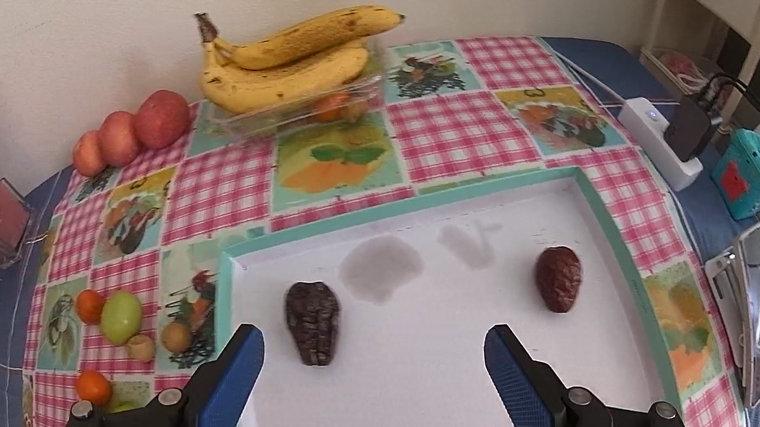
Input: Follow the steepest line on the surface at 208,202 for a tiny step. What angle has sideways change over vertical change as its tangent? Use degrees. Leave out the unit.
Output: 90
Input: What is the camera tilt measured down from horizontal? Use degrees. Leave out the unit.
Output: 53
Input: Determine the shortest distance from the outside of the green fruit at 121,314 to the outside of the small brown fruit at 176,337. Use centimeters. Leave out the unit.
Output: 4.0
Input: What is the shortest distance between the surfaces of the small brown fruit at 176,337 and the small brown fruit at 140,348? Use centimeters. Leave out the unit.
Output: 2.1
